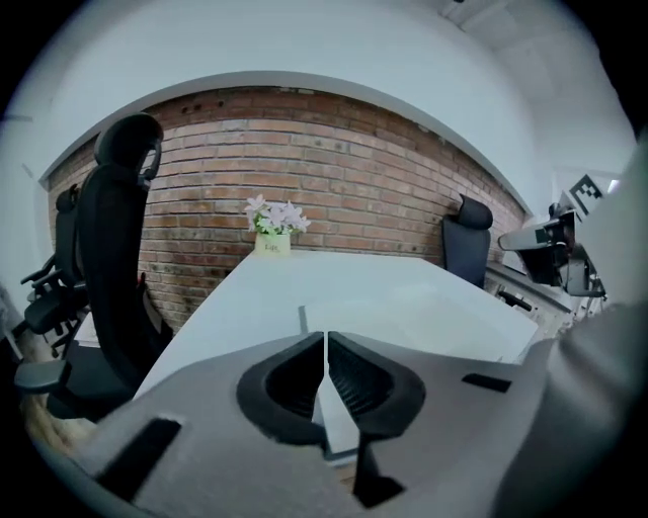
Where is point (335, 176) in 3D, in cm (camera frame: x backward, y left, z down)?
(-60.2, -5.2, -34.6)

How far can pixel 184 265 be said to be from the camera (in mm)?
585

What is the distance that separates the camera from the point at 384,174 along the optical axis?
632 millimetres

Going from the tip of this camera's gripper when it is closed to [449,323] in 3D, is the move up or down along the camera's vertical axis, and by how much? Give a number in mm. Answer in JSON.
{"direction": "down", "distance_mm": 79}

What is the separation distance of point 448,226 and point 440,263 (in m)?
0.301

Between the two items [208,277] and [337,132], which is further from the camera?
[208,277]

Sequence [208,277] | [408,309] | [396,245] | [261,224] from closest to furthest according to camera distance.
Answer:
1. [408,309]
2. [261,224]
3. [208,277]
4. [396,245]

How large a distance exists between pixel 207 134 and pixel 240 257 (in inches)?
22.50

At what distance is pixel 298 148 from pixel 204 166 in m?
0.407

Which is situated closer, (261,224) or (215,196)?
(261,224)

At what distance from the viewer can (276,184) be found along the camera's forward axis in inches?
22.51

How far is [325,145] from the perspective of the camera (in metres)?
0.554

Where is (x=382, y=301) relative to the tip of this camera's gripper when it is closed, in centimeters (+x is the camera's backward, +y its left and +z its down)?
(-20.1, -11.9, 4.2)

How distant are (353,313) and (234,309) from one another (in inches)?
8.23

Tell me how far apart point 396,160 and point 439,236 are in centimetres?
52.2

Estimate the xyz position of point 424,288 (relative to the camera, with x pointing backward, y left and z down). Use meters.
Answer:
(-0.388, -0.291, 0.089)

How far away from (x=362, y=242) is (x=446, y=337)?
550mm

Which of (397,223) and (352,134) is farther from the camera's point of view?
(397,223)

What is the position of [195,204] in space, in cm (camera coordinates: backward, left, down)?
(-52.5, 54.8, -22.9)

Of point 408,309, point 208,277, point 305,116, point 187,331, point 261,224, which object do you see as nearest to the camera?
point 187,331

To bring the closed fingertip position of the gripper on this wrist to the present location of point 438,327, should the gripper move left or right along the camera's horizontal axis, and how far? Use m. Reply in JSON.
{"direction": "right", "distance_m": 0.211}

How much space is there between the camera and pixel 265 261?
45.7 centimetres

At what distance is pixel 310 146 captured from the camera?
546 millimetres

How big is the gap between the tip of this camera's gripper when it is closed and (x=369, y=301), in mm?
219

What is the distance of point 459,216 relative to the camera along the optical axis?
2.170 feet

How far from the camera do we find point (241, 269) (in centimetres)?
37.7

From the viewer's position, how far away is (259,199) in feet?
1.365
